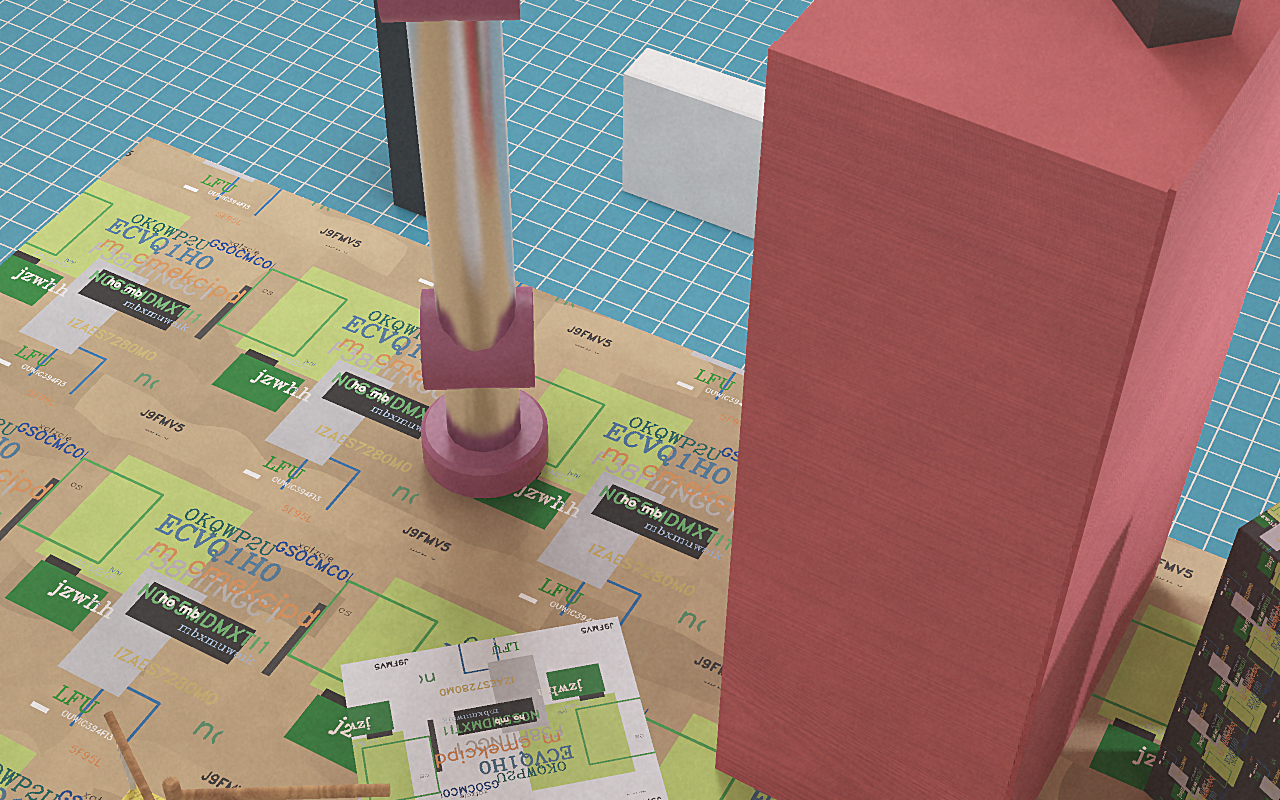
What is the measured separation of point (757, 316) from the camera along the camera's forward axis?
1.091 m

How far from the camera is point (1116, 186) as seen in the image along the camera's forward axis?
90.7cm

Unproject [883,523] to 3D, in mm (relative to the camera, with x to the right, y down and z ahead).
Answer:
(140, 71, 1147)

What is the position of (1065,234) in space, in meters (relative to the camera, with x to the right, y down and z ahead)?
(0.200, -0.078, 0.940)

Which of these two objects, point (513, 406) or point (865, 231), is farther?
point (513, 406)

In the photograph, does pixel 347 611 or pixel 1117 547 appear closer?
pixel 1117 547

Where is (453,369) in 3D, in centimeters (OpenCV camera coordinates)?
(-14.0, -2.3, 149.6)

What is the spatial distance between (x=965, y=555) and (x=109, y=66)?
106.20 inches

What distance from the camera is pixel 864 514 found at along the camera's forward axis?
3.775 feet

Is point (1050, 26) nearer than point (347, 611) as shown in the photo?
Yes

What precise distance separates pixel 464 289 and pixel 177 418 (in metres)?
0.348

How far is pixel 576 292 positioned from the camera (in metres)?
3.113

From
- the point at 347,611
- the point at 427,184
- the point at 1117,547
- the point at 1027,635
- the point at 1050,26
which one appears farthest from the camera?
the point at 347,611

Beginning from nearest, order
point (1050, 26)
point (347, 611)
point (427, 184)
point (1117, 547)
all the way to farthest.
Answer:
point (1050, 26), point (1117, 547), point (427, 184), point (347, 611)

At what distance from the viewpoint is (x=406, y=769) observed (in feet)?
4.642

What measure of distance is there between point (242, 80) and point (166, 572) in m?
2.079

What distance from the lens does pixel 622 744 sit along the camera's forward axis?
143.2 centimetres

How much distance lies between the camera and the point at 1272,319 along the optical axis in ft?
10.147

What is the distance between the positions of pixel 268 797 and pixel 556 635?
1.724 feet

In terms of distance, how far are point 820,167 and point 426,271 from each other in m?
0.824

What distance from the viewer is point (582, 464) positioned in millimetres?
1616

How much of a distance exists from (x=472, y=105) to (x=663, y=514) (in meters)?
0.433

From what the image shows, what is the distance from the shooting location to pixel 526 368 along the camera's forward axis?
1.499m
